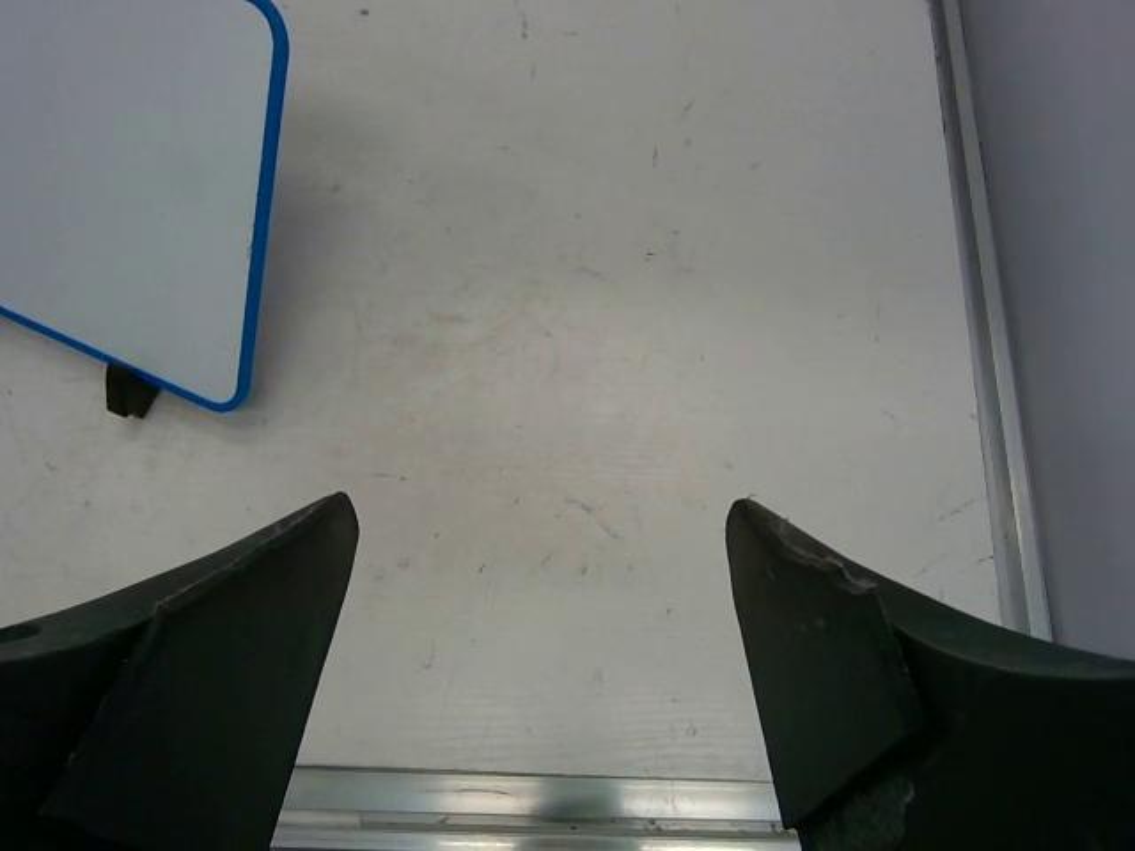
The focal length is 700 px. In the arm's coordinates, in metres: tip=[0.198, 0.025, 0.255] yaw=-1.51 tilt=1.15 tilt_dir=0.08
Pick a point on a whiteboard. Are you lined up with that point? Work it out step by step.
Whiteboard: pixel (125, 187)
Going straight down, the gripper lands at: (570, 582)
Error right in the picture ≈ -0.226 m
Error up in the picture ≈ 0.188 m
Picture right, in the arm's axes = (cos(yaw), sin(yaw)) = (cos(-1.51), sin(-1.51)) = (0.061, -0.998)
Picture up, in the arm's axes = (-sin(yaw), cos(yaw)) = (0.998, 0.061)
Move = error right × picture right + error up × picture up = -0.226 × (0.061, -0.998) + 0.188 × (0.998, 0.061) = (0.174, 0.237) m
New position = tip + move = (0.198, 0.025) + (0.174, 0.237) = (0.372, 0.262) m
Length of the move = √(0.174² + 0.237²) = 0.294 m
Lined up (within 0.02 m)? 0.294 ≥ 0.02, so no
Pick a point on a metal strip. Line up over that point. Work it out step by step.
Metal strip: pixel (986, 355)
Going straight down, the gripper lands at: (570, 582)
Error right in the picture ≈ 0.252 m
Error up in the picture ≈ 0.137 m
Picture right, in the arm's axes = (cos(yaw), sin(yaw)) = (cos(-1.51), sin(-1.51)) = (0.061, -0.998)
Picture up, in the arm's axes = (-sin(yaw), cos(yaw)) = (0.998, 0.061)
Move = error right × picture right + error up × picture up = 0.252 × (0.061, -0.998) + 0.137 × (0.998, 0.061) = (0.152, -0.243) m
New position = tip + move = (0.198, 0.025) + (0.152, -0.243) = (0.350, -0.218) m
Length of the move = √(0.152² + (-0.243)²) = 0.287 m
Lined up before moving (within 0.02 m)? 0.287 ≥ 0.02, so no
